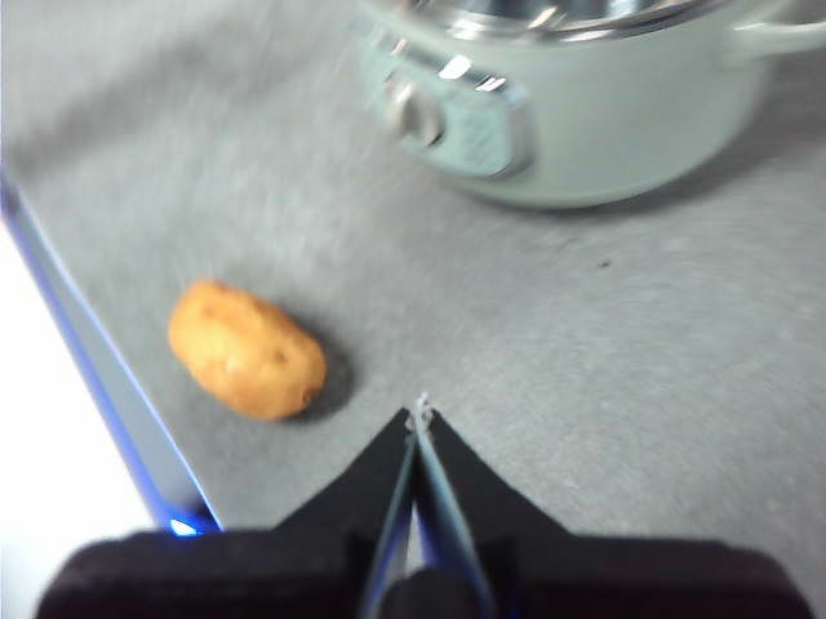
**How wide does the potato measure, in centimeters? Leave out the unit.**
6

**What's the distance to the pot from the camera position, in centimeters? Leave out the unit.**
28

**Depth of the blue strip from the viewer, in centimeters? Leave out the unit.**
37

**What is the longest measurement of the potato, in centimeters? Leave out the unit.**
10

